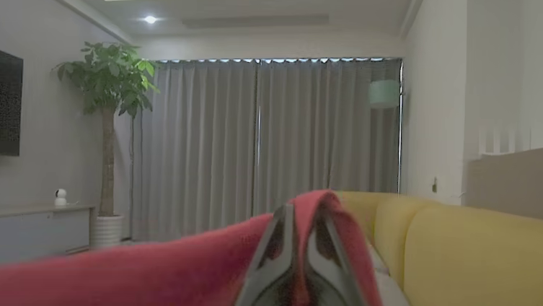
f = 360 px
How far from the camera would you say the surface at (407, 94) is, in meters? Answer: 3.39
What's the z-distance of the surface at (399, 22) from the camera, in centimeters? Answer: 355
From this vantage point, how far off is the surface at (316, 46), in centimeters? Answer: 390
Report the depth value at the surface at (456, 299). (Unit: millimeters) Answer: 814
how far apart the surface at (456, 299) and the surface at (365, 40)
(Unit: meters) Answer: 3.41
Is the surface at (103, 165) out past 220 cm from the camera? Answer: Yes
